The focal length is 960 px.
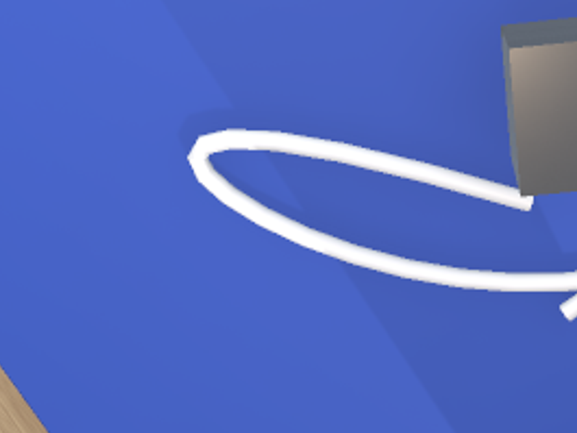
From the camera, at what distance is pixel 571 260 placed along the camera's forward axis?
33.1cm

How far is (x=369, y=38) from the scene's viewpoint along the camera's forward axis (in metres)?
0.316

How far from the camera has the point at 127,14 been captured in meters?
0.326

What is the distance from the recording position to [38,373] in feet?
1.239

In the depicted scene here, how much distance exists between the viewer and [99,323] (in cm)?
36.7

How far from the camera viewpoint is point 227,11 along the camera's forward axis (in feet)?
1.051
